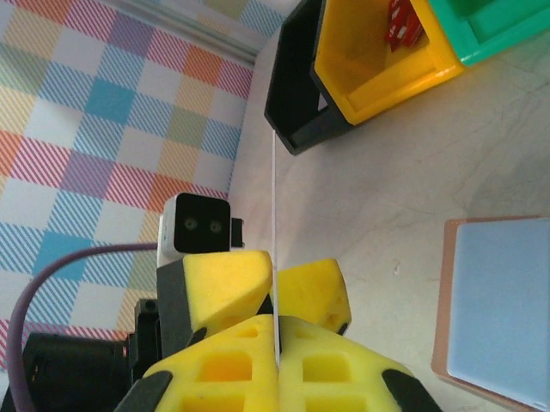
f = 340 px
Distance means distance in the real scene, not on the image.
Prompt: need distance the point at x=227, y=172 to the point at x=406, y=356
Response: 66.8 cm

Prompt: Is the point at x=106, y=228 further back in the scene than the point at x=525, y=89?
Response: yes

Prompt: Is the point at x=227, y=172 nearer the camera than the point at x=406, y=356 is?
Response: no

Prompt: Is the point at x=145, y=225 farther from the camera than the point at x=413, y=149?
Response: yes

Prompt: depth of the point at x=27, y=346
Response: 20.0 cm

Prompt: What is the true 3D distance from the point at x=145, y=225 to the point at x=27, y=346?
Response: 56.9 cm

